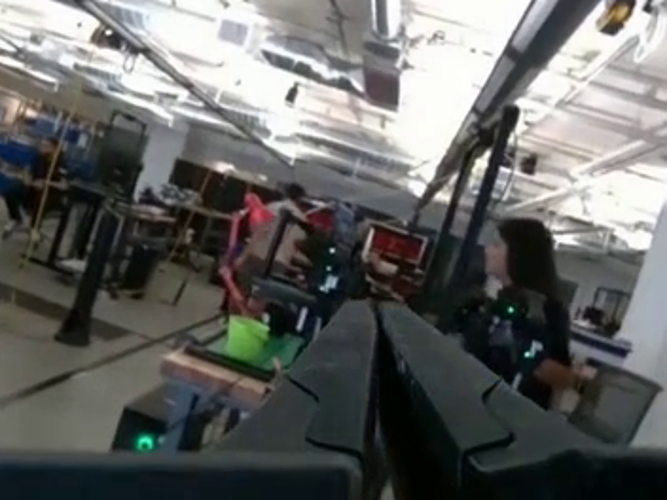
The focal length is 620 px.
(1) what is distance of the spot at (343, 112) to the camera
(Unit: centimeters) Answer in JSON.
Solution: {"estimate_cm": 571.2}
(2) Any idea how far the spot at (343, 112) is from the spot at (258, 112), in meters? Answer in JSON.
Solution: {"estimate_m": 0.814}
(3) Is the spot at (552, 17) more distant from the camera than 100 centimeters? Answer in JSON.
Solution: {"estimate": true}
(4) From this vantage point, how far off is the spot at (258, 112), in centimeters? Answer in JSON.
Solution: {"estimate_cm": 579.1}
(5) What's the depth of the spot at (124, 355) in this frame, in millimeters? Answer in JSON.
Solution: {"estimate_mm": 4351}
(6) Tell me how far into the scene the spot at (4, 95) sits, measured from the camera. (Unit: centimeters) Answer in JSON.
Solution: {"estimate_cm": 528.2}
